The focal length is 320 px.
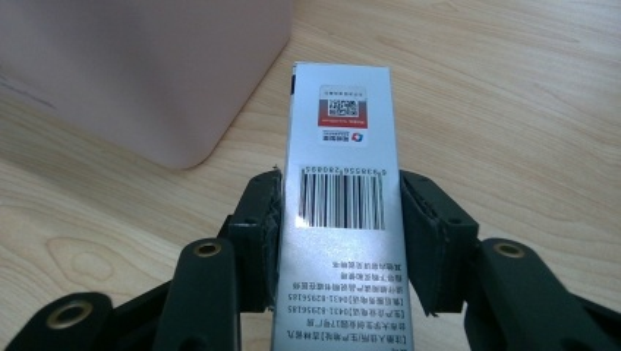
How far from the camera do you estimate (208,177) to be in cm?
19.2

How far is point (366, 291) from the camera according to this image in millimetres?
79

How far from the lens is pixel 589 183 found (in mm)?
188

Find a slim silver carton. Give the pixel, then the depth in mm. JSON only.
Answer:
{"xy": [340, 146], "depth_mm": 98}

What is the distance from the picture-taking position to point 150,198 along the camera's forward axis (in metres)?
0.187

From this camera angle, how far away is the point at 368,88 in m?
0.116

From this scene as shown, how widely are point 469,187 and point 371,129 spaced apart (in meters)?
0.115

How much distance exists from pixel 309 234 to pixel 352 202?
15 millimetres

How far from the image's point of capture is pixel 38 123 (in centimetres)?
21.1

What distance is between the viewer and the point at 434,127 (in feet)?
0.676

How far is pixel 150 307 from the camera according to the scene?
6.3cm

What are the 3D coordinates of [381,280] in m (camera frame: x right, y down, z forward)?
(0.018, 0.027, 0.080)

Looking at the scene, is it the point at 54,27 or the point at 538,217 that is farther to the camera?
the point at 538,217

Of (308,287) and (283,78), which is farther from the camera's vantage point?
(283,78)

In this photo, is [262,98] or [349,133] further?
[262,98]

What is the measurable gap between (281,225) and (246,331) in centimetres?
9.5

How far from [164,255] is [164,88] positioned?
90mm

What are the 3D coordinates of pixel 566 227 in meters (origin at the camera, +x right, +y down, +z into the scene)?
(0.143, 0.029, 0.176)
